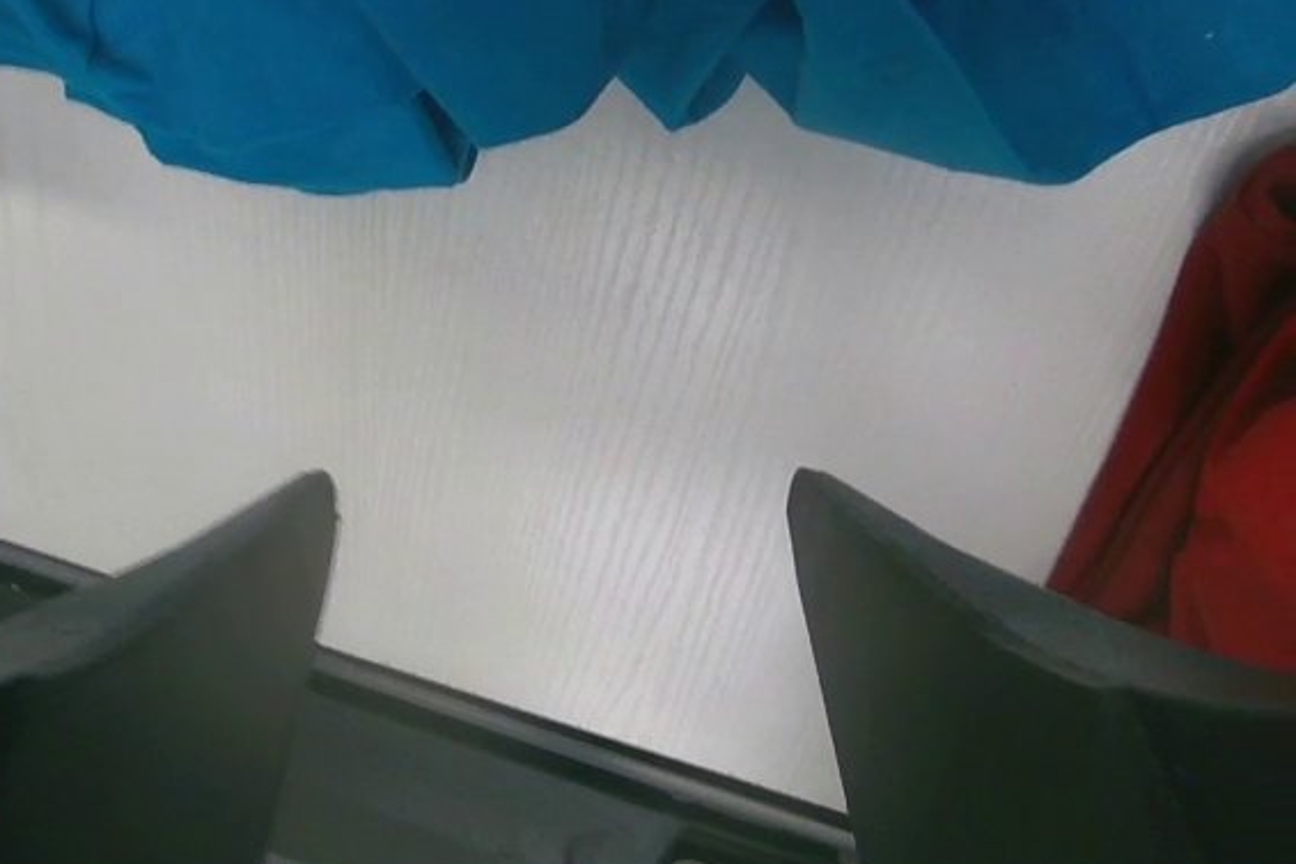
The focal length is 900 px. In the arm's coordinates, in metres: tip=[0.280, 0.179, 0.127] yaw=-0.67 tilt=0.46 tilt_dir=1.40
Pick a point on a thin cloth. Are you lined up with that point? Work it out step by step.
Thin cloth: pixel (1182, 544)
Spot straight below the gripper: (654, 272)
Offset right in the image: about 0.142 m
Offset up in the image: about -0.055 m
Image right, in the arm's axes = (cos(yaw), sin(yaw)) = (cos(-0.67), sin(-0.67)) = (0.784, -0.621)
Image up, in the arm's axes = (-sin(yaw), cos(yaw)) = (0.621, 0.784)
Move = offset right * image right + offset up * image up = 0.142 * (0.784, -0.621) + (-0.055) * (0.621, 0.784) = (0.077, -0.131) m
Target = tip + move = (0.280, 0.179) + (0.077, -0.131) = (0.357, 0.048) m
Distance to move = sqrt(0.077^2 + (-0.131)^2) = 0.152 m
Lined up (within 0.02 m)? 0.152 >= 0.02, so no
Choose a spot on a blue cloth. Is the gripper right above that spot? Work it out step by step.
Blue cloth: pixel (310, 10)
Spot straight below the gripper: (654, 272)
Offset right in the image: about -0.068 m
Offset up in the image: about 0.070 m
Image right, in the arm's axes = (cos(yaw), sin(yaw)) = (cos(-0.67), sin(-0.67)) = (0.784, -0.621)
Image up, in the arm's axes = (-sin(yaw), cos(yaw)) = (0.621, 0.784)
Move = offset right * image right + offset up * image up = -0.068 * (0.784, -0.621) + 0.070 * (0.621, 0.784) = (-0.010, 0.097) m
Target = tip + move = (0.280, 0.179) + (-0.010, 0.097) = (0.270, 0.276) m
Distance to move = sqrt((-0.010)^2 + 0.097^2) = 0.098 m
Lined up (within 0.02 m)? 0.098 >= 0.02, so no
